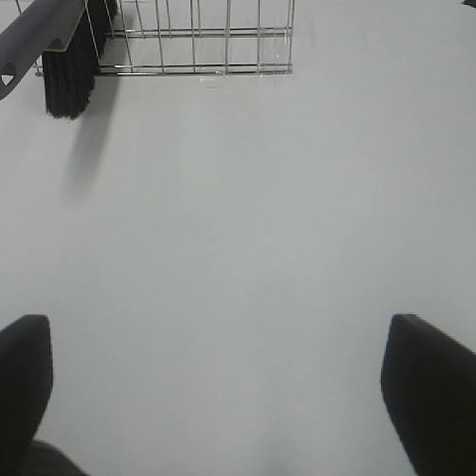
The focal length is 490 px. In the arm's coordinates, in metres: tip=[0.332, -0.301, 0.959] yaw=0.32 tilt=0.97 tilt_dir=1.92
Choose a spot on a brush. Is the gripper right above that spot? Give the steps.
Brush: at (30, 44)
Spot straight below the gripper: below the image
Error right in the image ~ -0.152 m
Error up in the image ~ 0.310 m
Image right, in the arm's axes = (cos(yaw), sin(yaw)) = (cos(0.32), sin(0.32)) = (0.949, 0.315)
Image up, in the arm's axes = (-sin(yaw), cos(yaw)) = (-0.315, 0.949)
Move = error right * image right + error up * image up = -0.152 * (0.949, 0.315) + 0.310 * (-0.315, 0.949) = (-0.242, 0.246) m
Target = tip + move = (0.332, -0.301) + (-0.242, 0.246) = (0.090, -0.055) m
Length of the move = sqrt((-0.242)**2 + 0.246**2) = 0.345 m
Lined up (within 0.02 m)? 0.345 >= 0.02, so no
